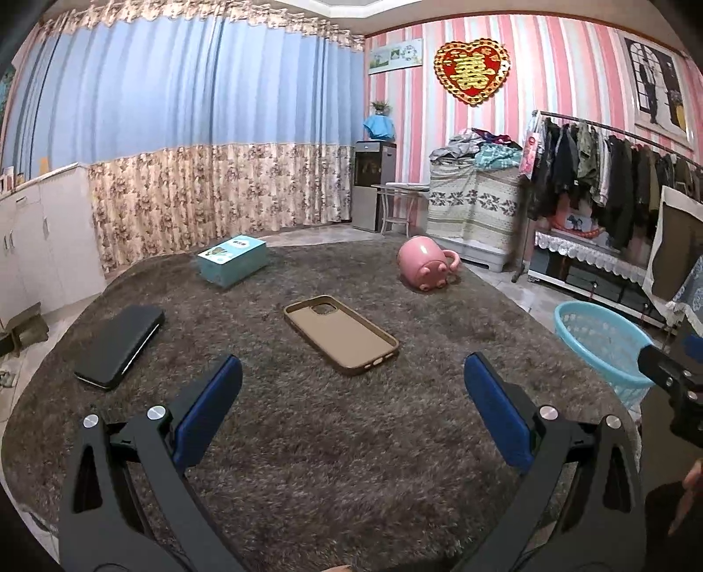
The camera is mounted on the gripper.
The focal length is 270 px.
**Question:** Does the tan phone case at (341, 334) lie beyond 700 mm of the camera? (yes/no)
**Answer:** no

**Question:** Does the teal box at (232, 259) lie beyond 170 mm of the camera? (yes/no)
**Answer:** yes

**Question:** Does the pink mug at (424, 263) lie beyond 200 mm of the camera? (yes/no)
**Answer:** yes

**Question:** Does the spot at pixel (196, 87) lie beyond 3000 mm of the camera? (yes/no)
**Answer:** no

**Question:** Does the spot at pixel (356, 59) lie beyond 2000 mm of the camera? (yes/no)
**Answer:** yes

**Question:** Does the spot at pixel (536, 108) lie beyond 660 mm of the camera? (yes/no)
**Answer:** yes

